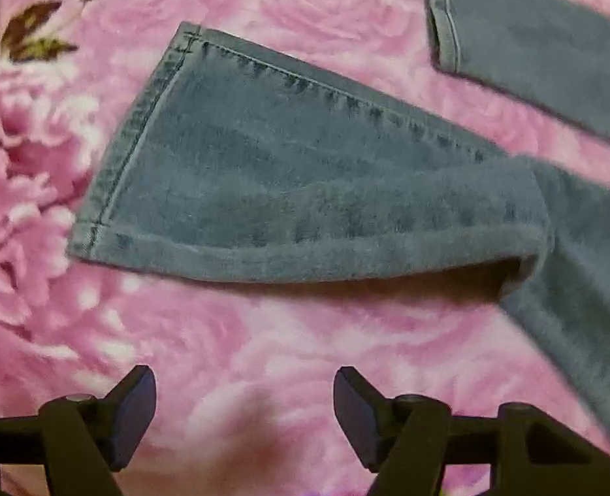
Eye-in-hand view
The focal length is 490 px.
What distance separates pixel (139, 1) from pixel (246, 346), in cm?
Just about 24.1 centimetres.
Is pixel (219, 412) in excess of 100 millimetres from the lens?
Yes.
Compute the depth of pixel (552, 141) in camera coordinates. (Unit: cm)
Roughly 33.7 centimetres.
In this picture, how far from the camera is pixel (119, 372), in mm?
The depth is 220 millimetres.
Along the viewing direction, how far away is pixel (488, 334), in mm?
Somewhere near 269 millimetres.
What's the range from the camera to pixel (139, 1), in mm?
293 millimetres, roughly.
